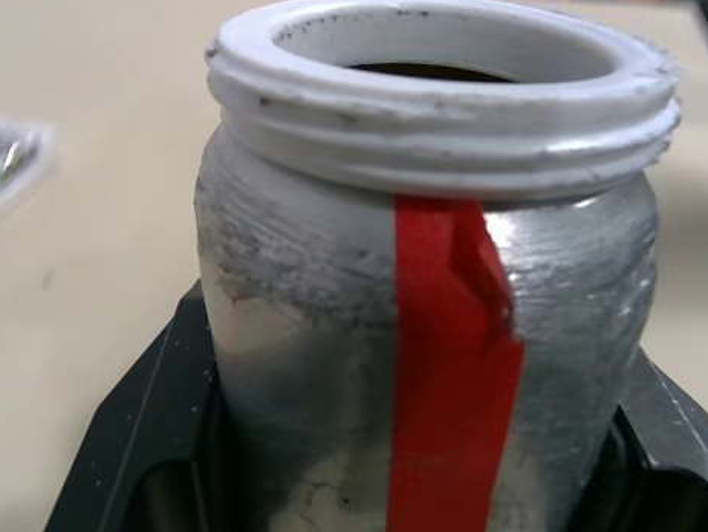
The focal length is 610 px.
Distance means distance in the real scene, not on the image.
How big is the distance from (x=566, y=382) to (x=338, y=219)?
0.025 m

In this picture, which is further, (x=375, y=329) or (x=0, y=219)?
(x=0, y=219)

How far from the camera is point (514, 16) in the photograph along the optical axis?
2.63 inches

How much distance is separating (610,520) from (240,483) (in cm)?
3.9

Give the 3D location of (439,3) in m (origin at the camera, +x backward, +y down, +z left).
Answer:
(-0.067, -0.030, -0.010)

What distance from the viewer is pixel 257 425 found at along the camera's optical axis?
61 millimetres

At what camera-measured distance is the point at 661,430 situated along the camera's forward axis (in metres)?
0.062

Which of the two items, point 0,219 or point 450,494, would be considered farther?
point 0,219

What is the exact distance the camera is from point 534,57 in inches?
2.64

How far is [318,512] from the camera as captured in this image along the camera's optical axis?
0.203 feet

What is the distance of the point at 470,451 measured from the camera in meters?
0.056

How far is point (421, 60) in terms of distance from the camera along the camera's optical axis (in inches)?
2.77

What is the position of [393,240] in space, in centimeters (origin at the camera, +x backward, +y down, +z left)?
(-5.3, -0.2, -0.3)

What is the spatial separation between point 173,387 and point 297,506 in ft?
0.059

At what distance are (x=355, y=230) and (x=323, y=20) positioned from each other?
1.04 inches

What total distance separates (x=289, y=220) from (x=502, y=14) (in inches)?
1.40

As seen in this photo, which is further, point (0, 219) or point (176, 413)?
point (0, 219)

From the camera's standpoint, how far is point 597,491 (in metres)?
0.064

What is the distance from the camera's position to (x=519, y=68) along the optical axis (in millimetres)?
69

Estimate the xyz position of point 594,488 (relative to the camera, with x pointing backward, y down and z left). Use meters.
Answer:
(-0.064, 0.023, -0.025)
